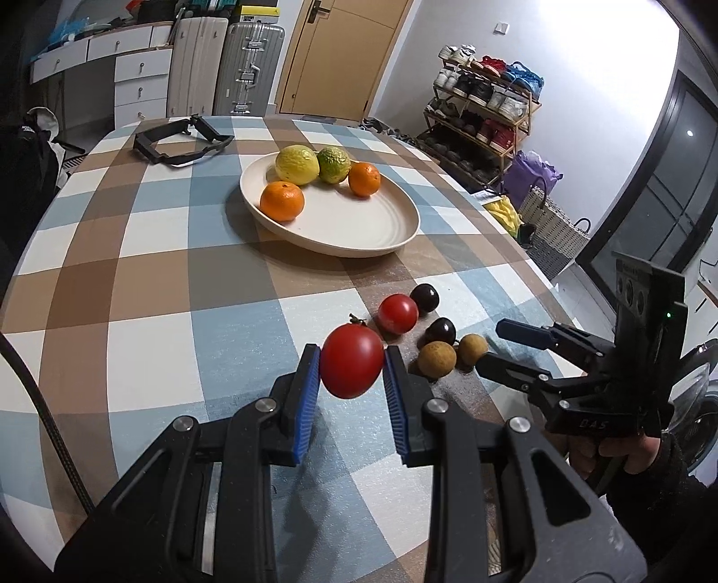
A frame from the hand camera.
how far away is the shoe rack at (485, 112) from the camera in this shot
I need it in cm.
Approx. 136.1cm.
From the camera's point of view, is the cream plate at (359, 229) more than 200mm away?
Yes.
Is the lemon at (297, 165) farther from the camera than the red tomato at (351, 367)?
Yes.
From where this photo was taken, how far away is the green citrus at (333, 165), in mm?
Approx. 304mm.
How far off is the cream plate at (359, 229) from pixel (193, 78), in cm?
Approx. 161.0cm.
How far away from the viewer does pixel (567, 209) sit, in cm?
Approx. 124.9cm.
